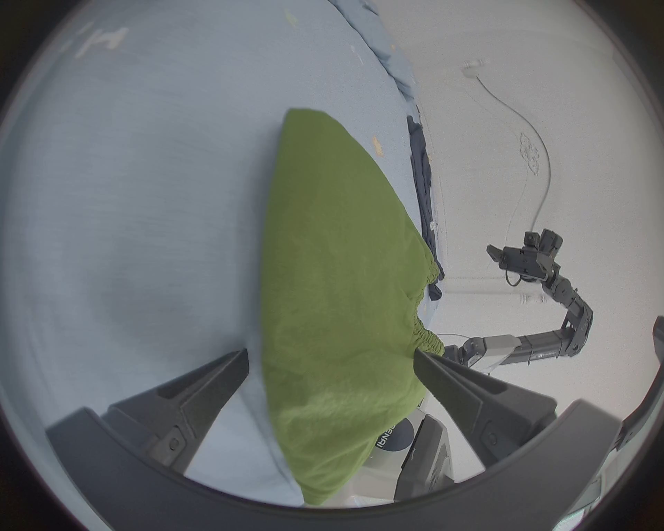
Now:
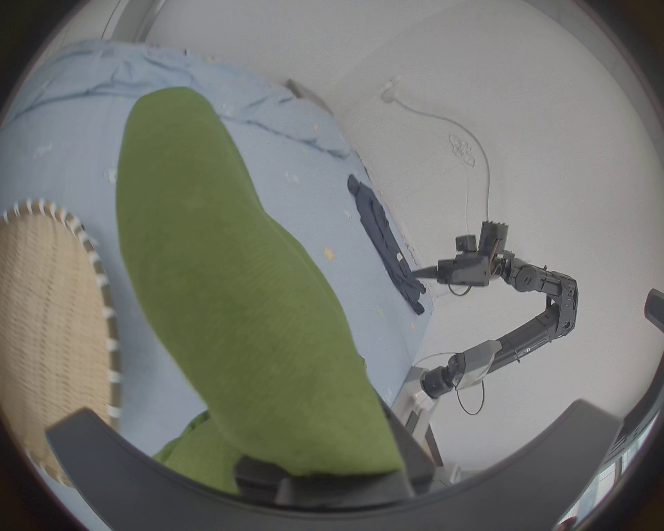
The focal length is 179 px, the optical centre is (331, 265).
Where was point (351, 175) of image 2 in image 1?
[410, 116]
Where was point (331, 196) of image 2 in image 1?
[390, 108]
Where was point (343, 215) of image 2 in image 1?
[398, 134]
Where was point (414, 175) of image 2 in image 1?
[471, 154]
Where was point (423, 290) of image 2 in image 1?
[441, 277]
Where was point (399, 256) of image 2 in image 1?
[432, 226]
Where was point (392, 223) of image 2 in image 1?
[431, 192]
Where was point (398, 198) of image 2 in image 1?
[445, 171]
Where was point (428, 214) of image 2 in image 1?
[472, 200]
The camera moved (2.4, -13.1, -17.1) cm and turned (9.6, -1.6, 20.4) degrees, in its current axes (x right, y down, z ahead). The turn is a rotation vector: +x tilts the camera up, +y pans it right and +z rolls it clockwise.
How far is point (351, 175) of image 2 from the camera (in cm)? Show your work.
Match in image 1: (410, 116)
Lens distortion: too large to triangulate
Estimated depth ~ 80.4 cm
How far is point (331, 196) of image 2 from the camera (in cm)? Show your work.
Match in image 1: (390, 108)
Lens distortion: too large to triangulate
Estimated depth ~ 58.4 cm
